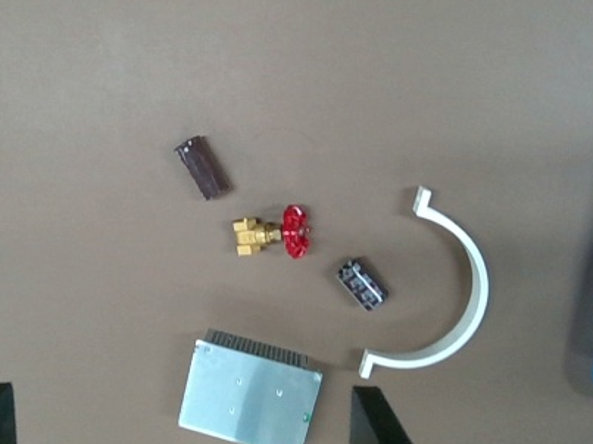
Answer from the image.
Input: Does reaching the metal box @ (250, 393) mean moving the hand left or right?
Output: right
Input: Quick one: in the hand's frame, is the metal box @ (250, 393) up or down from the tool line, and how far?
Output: 16.6 cm down
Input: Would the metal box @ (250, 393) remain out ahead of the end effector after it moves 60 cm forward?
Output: no
